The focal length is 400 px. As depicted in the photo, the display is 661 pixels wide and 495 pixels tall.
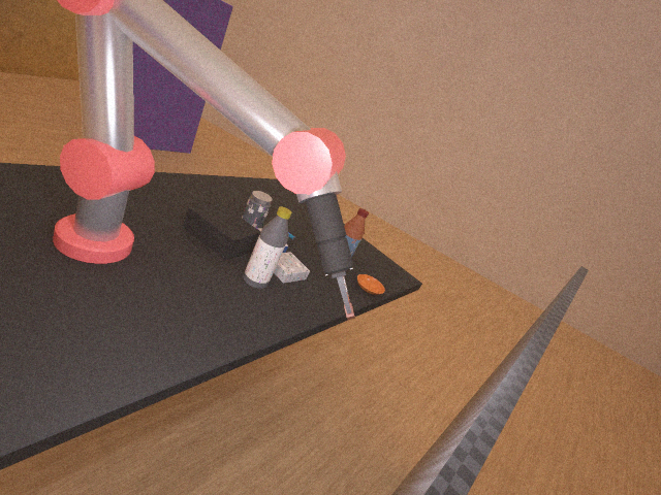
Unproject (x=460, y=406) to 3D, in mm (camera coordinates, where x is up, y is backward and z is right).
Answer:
(-769, -1911, 625)

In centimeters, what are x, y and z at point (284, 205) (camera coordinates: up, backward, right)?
(14.9, -140.8, -16.3)

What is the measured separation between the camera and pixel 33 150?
2.253 meters

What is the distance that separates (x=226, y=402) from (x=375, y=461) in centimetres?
57.6

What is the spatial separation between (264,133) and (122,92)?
0.816ft

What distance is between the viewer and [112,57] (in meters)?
0.631

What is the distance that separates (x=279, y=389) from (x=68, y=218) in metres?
1.013

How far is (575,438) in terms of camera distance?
6.879 feet

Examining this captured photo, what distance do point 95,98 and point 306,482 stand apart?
1.198 m

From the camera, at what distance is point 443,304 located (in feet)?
9.269

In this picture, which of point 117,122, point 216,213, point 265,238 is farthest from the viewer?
point 216,213

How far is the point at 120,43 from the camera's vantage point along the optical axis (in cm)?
63.3

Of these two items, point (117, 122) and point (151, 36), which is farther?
point (117, 122)

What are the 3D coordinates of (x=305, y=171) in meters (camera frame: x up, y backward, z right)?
(0.127, -0.661, -0.042)

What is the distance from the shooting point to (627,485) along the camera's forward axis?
1.945 meters

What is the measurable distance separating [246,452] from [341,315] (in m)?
0.635

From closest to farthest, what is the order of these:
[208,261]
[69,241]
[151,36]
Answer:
[151,36], [69,241], [208,261]

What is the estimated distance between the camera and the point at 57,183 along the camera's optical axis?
93.0cm

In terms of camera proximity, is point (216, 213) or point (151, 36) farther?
point (216, 213)

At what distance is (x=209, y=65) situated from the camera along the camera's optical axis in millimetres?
623

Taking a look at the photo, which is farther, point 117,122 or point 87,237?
point 87,237

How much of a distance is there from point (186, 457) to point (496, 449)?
133.7cm

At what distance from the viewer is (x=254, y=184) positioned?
57.62 inches
